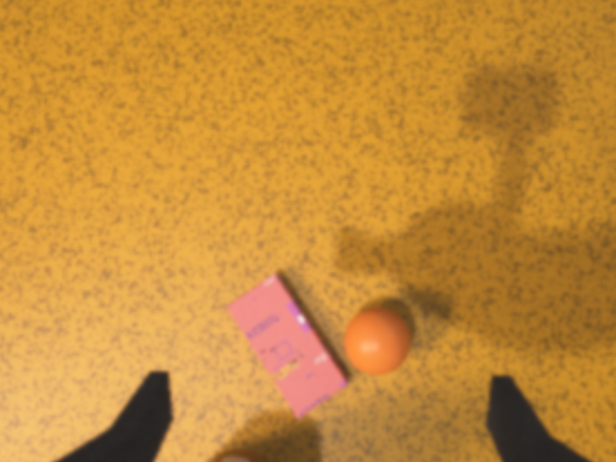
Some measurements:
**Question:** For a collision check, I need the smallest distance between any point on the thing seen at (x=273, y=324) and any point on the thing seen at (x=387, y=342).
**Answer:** roughly 1.1 cm

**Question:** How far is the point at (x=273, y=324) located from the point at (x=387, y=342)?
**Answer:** roughly 7.4 cm

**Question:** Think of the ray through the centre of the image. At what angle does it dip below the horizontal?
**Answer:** roughly 84°

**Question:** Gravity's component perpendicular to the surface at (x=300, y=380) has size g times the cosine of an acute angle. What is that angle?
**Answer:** roughly 0°

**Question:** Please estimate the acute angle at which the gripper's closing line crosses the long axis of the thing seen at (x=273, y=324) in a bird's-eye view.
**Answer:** roughly 55°

